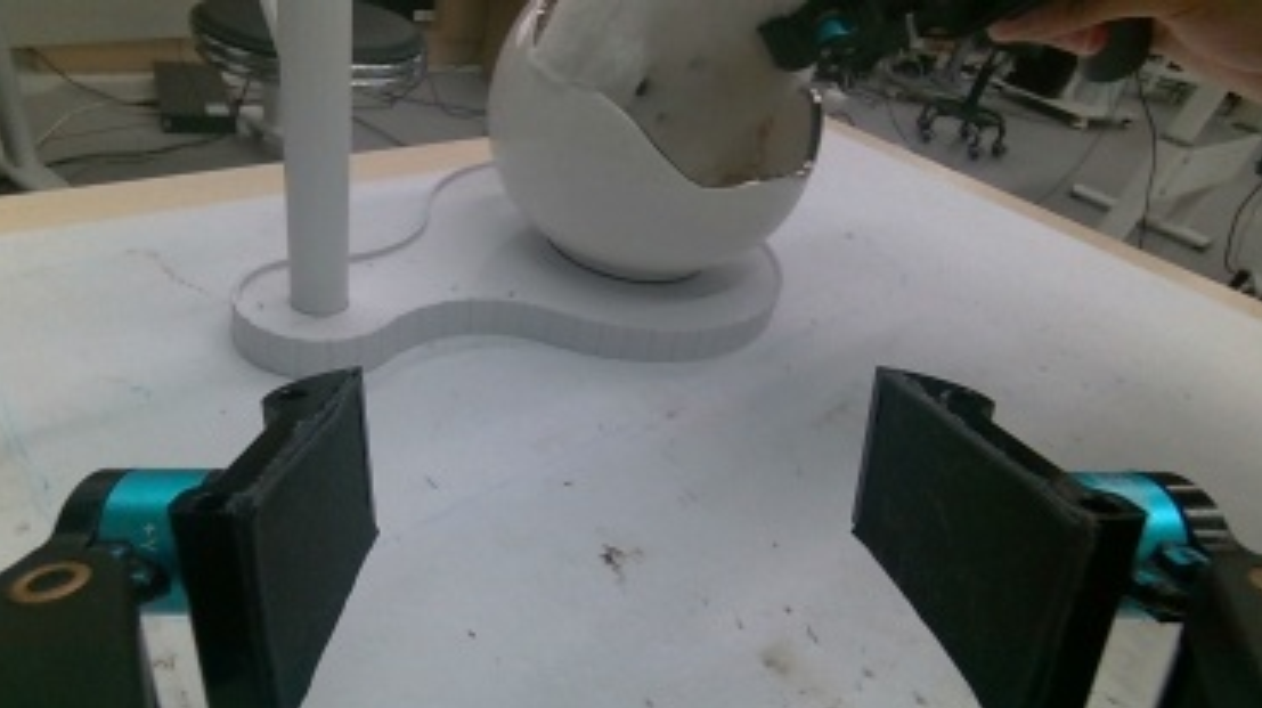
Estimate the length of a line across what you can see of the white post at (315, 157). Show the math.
Physical size: about 1.8 cm
Endpoints: (285, 157), (347, 157)
Size in pixels = 347 - 285 = 62 px
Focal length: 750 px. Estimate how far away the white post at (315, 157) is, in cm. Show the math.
Distance = focal length * physical size / size in pixels = 750 * 1.8 / 62 = 21.8 cm
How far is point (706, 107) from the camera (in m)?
0.303
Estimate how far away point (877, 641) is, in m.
0.206
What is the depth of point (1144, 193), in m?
2.435
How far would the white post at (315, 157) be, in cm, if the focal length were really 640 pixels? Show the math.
Distance = focal length * physical size / size in pixels = 640 * 1.8 / 62 = 18.6 cm
